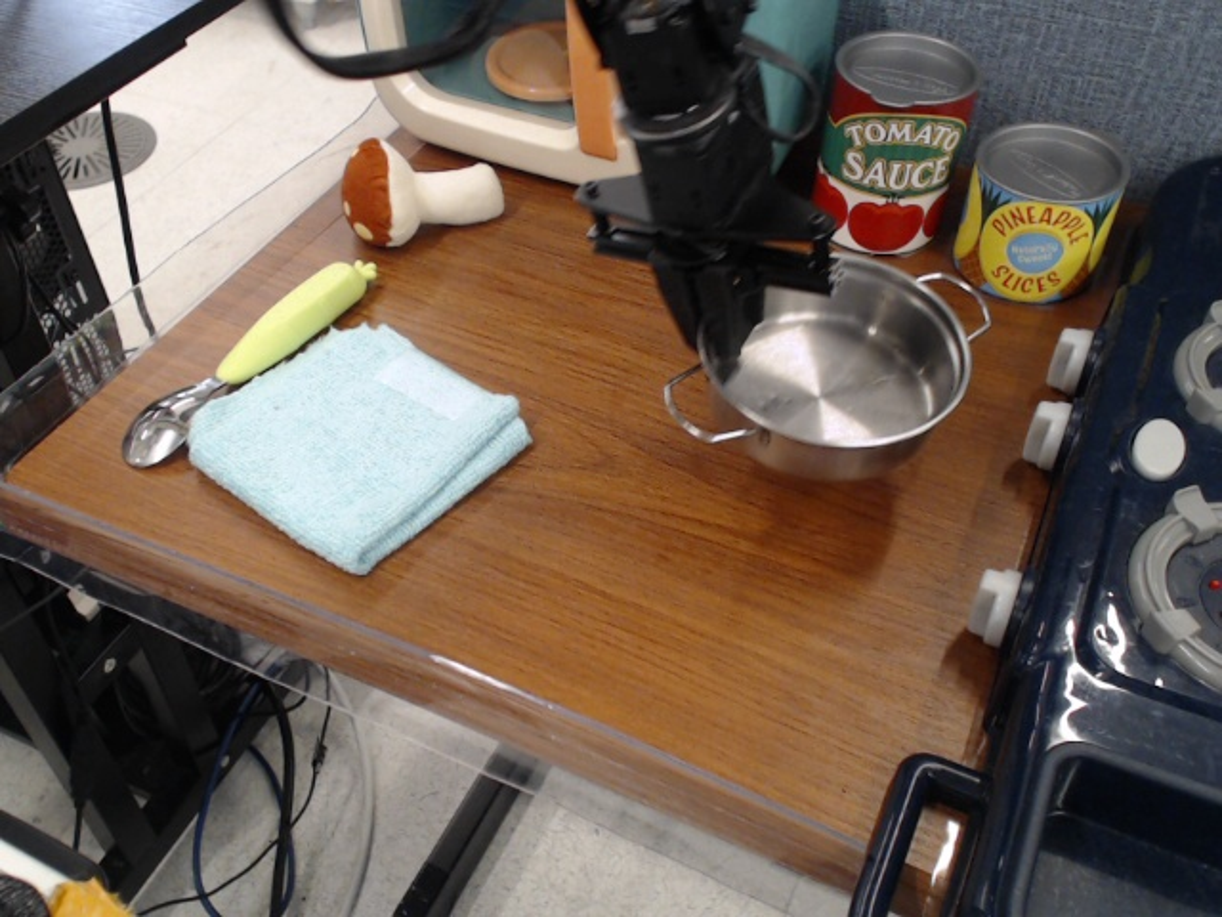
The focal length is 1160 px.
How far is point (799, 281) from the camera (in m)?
0.41
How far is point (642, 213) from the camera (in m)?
0.42
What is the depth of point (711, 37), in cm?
36.0
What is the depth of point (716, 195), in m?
0.39
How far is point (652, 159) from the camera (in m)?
0.39
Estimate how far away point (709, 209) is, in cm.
39.7
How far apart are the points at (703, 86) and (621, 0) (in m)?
0.04
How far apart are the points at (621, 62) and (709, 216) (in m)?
0.06
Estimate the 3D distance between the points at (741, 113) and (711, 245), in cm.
5.1
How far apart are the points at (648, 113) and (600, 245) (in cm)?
8.3
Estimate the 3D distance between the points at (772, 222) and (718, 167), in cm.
2.7
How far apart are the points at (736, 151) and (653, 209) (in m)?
0.04
